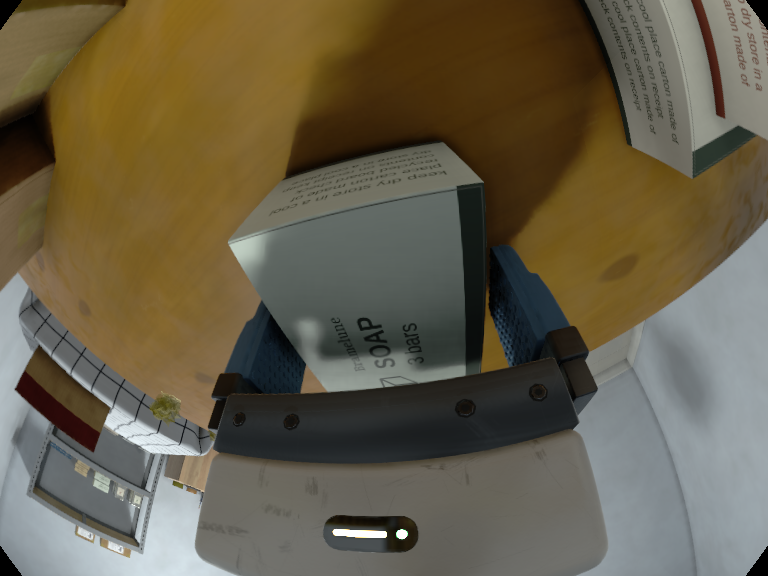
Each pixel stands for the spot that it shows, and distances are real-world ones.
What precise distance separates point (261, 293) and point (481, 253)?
71mm

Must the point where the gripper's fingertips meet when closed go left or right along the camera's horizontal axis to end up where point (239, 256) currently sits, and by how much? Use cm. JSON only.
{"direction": "left", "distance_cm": 4.8}

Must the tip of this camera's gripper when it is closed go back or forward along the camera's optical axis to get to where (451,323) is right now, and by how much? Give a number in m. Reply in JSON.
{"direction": "back", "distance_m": 0.034}

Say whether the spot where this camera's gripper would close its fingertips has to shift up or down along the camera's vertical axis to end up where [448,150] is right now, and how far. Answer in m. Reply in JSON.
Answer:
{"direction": "up", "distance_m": 0.055}

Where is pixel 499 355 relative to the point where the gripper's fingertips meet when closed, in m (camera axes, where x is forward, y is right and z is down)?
(0.081, 0.092, 0.052)

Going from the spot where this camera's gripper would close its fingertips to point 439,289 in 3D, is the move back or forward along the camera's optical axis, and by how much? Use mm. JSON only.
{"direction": "back", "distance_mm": 45}

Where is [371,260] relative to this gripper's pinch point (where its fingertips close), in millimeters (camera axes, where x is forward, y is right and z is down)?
(-52, -7, -12)

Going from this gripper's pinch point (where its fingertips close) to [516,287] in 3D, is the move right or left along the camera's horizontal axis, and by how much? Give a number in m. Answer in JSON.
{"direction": "right", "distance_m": 0.044}

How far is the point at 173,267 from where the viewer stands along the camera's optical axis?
0.153m

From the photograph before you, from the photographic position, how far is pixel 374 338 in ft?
0.334

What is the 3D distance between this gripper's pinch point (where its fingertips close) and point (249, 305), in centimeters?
10.4

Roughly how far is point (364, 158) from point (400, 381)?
0.099 metres

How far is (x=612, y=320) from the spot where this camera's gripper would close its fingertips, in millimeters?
212

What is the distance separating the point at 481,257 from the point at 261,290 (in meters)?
0.071

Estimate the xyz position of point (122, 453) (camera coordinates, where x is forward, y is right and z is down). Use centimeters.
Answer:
(123.8, -210.9, 133.5)

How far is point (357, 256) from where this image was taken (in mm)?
79

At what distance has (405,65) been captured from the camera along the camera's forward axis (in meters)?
0.088

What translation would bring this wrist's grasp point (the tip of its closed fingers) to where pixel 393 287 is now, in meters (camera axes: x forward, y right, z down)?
(-0.045, 0.000, -0.004)

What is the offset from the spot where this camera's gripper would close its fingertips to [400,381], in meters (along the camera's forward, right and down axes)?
(-0.009, 0.005, 0.039)

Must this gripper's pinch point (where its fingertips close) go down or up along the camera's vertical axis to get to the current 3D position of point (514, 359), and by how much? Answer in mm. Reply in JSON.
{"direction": "down", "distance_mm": 24}
